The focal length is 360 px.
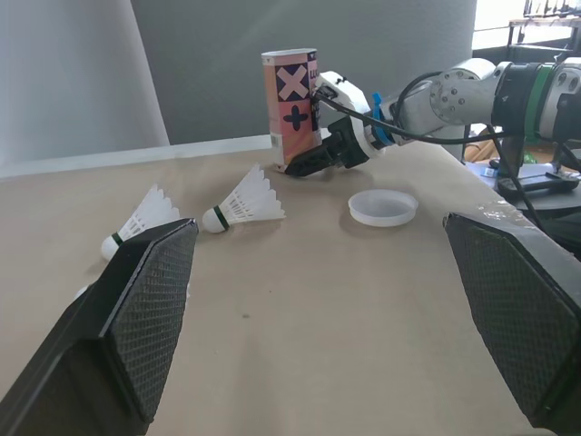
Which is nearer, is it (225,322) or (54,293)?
(225,322)

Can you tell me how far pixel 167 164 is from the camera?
0.592m

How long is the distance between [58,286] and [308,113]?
1.093 ft

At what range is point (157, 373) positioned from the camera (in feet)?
0.233

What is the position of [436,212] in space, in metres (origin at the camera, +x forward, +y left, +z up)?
(0.352, -0.143, 0.005)

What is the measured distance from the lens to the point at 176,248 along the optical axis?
8.4 cm

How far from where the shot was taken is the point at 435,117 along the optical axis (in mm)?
382

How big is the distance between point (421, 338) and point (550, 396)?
166mm

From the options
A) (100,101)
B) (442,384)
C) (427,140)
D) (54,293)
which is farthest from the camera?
(100,101)

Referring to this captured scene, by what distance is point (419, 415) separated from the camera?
17.5 cm

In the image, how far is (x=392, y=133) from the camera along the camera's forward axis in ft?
1.318

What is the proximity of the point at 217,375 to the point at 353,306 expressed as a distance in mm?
101

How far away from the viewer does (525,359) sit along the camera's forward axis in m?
0.067

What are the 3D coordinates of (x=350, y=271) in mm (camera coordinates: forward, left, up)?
(287, -48, -43)

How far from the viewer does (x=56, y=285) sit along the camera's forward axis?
0.317 meters

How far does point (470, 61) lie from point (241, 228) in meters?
0.290

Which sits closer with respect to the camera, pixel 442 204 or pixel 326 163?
pixel 442 204

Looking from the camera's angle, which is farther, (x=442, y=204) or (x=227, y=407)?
(x=442, y=204)

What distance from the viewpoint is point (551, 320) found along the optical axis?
61mm

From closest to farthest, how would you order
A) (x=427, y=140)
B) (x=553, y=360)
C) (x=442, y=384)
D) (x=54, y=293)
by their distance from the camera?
1. (x=553, y=360)
2. (x=442, y=384)
3. (x=54, y=293)
4. (x=427, y=140)

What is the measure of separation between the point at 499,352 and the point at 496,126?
341 mm

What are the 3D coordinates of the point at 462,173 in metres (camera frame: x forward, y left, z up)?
(0.421, -0.203, 0.051)

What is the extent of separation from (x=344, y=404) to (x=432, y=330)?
0.076 m
